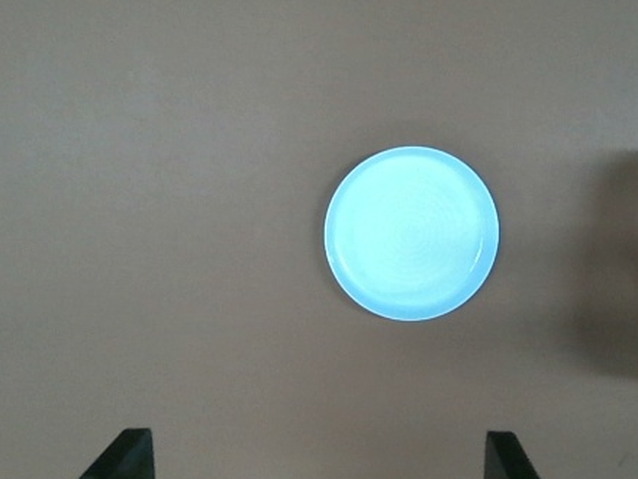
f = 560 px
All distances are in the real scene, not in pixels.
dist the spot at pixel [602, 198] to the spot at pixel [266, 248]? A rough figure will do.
37 cm
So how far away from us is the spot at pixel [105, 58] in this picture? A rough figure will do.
61 cm
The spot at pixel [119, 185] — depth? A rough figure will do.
62 cm
